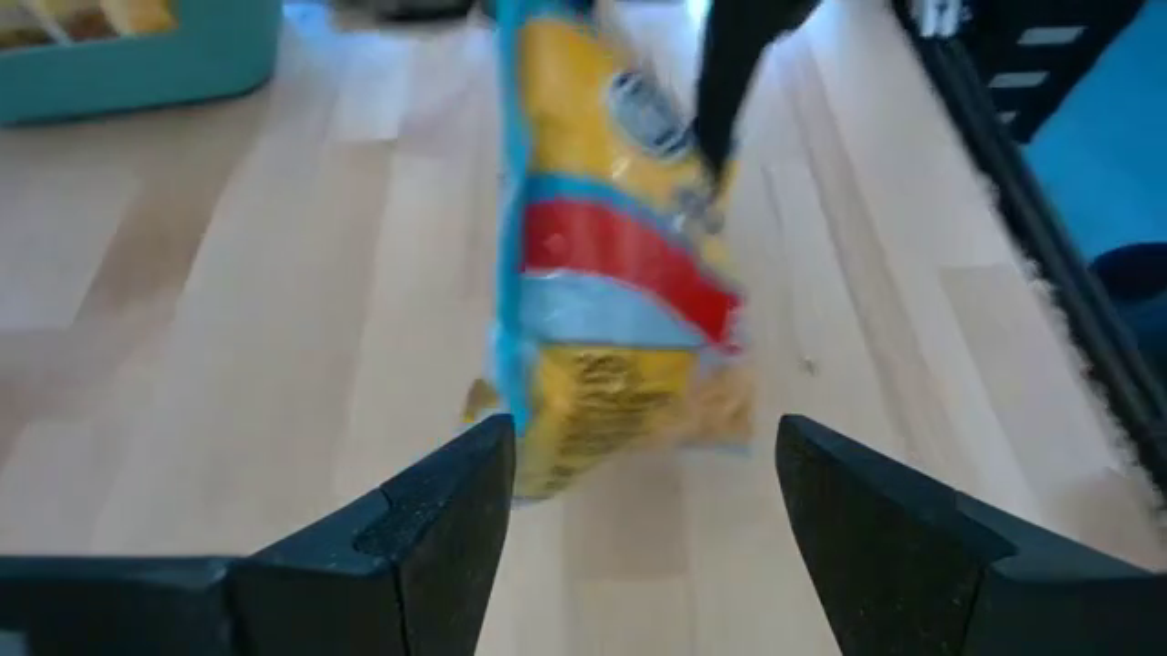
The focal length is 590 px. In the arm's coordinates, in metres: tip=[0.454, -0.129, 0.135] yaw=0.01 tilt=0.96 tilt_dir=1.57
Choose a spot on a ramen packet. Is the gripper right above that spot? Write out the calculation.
Ramen packet: at (617, 376)
Where the gripper would land: (613, 593)
Gap right in the picture ≈ -0.005 m
Gap up in the picture ≈ 0.016 m
Picture right, in the arm's axes = (cos(yaw), sin(yaw)) = (cos(0.01), sin(0.01)) = (1.000, 0.010)
Picture up, in the arm's axes = (-sin(yaw), cos(yaw)) = (-0.010, 1.000)
Move = gap right · picture right + gap up · picture up = -0.005 · (1.000, 0.010) + 0.016 · (-0.010, 1.000) = (-0.005, 0.016) m
Target = tip + move = (0.454, -0.129) + (-0.005, 0.016) = (0.449, -0.113) m
Length of the move = √((-0.005)² + 0.016²) = 0.017 m
Lined up (within 0.02 m)? 0.017 < 0.02, so yes
